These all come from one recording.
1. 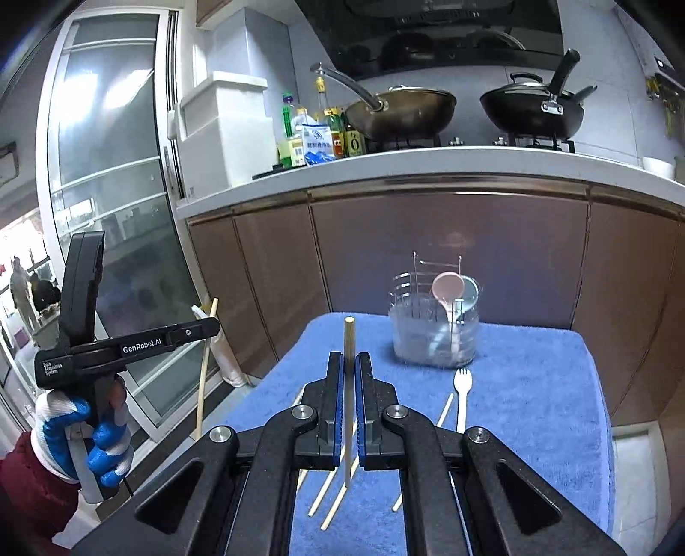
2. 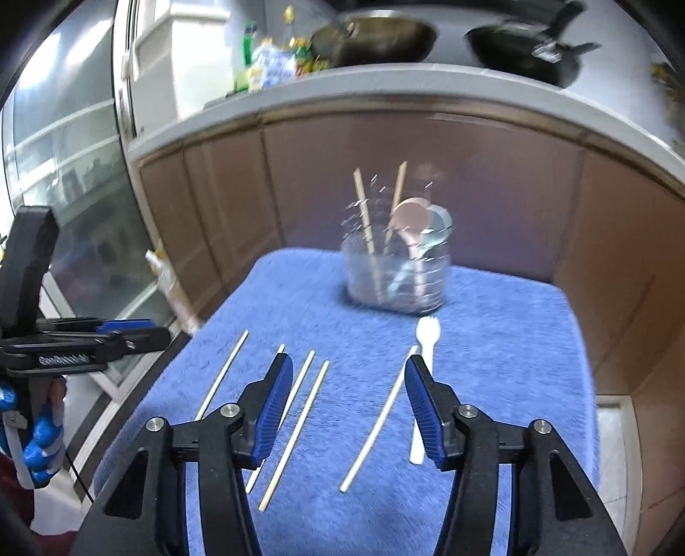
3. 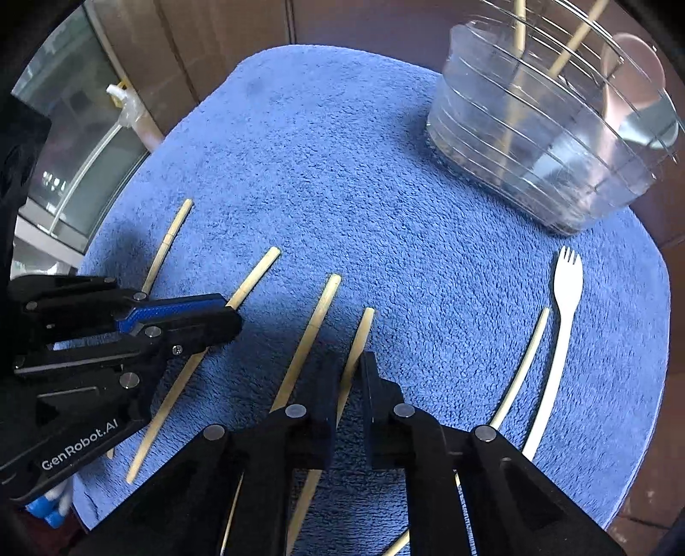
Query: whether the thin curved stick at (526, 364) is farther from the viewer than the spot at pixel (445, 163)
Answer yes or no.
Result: No.
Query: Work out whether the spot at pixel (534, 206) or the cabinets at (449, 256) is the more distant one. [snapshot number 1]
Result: The cabinets at (449, 256).
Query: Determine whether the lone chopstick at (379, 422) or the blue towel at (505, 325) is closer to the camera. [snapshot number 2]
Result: The lone chopstick.
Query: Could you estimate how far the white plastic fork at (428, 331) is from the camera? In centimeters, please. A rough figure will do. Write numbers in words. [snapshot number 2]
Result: Thirty-two centimetres.
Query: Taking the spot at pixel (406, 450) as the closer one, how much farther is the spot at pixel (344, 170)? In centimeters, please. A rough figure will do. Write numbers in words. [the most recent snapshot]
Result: Eight centimetres.
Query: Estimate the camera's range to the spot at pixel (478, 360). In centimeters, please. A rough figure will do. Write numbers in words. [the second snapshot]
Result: Twenty-nine centimetres.
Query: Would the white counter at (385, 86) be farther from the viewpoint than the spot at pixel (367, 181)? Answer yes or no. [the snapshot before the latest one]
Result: No.
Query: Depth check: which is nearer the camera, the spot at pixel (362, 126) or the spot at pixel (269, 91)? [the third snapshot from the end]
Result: The spot at pixel (362, 126).
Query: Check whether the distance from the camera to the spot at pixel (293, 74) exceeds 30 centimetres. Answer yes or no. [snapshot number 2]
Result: Yes.
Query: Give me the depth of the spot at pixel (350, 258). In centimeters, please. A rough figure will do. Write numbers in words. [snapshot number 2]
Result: Thirty-five centimetres.
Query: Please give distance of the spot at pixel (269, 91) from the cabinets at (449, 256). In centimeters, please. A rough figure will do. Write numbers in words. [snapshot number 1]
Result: Ninety-one centimetres.
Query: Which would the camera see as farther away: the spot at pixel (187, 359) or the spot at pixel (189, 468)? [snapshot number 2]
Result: The spot at pixel (187, 359).
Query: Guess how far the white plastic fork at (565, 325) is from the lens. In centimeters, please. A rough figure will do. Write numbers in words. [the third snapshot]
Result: Twelve centimetres.
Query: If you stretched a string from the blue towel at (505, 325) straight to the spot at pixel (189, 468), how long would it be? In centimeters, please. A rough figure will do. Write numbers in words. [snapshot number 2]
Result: Forty-four centimetres.
